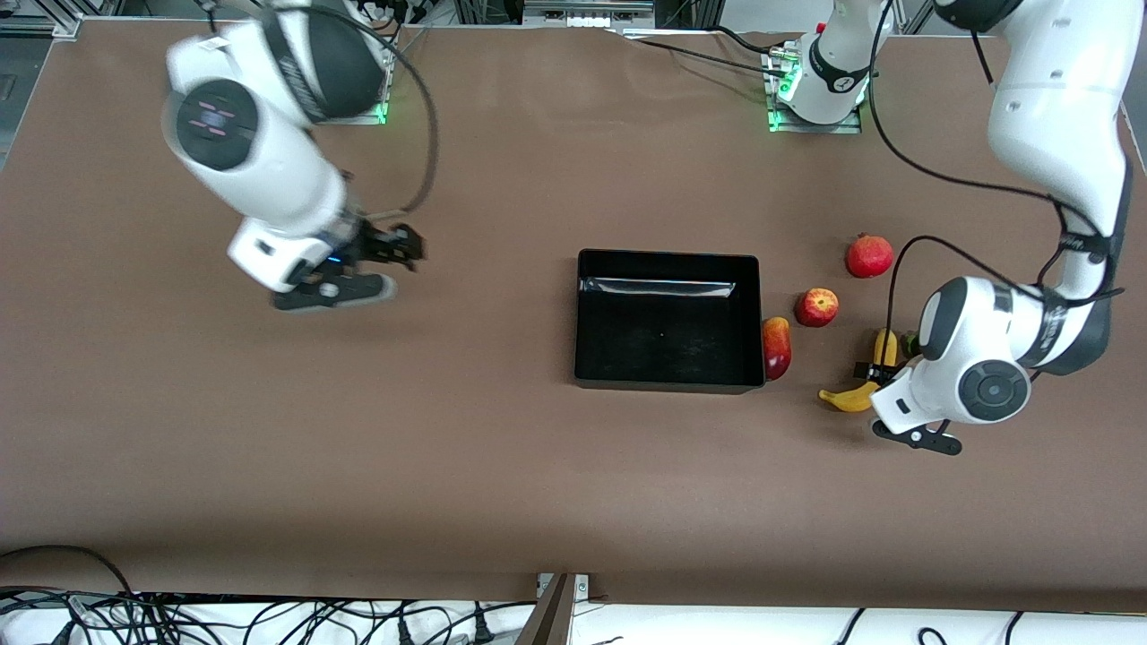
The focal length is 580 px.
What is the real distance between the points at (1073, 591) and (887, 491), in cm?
32.1
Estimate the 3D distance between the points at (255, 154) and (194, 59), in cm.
11.2
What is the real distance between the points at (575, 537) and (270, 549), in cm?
51.5
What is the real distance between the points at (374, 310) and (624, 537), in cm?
62.2
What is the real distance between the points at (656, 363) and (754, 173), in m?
0.46
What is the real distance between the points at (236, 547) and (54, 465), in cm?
37.1
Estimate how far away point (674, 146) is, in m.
1.24
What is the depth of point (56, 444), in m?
1.03
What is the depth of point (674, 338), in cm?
109.9
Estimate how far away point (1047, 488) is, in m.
1.01
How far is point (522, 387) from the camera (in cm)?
107.1
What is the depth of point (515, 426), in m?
1.05
